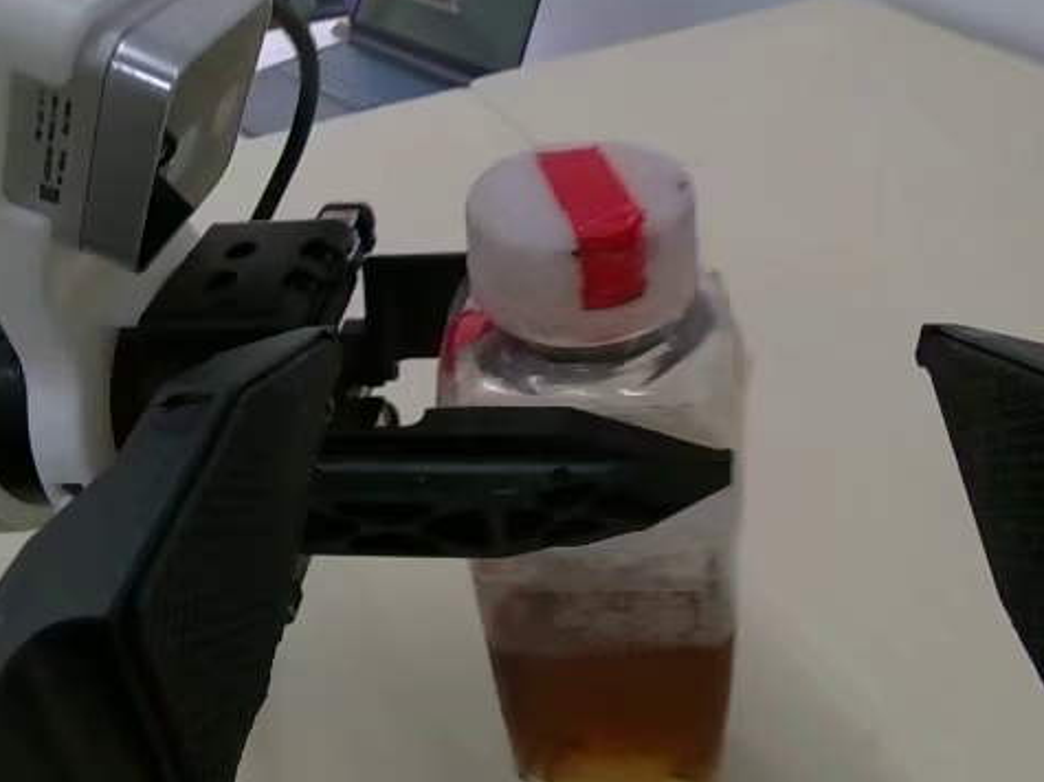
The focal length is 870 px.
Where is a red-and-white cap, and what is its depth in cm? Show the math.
Location: (576, 242)
Endpoints: (469, 252), (695, 238)
Size in pixels = √((695 - 469)² + (252 - 238)²) = 226 px
Actual size ≈ 3.4 cm
Distance = focal length · actual size / size in pixels = 870 · 3.4 / 226 = 13.1 cm
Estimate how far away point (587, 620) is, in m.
0.160
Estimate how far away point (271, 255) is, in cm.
16.5
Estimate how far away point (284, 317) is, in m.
0.149
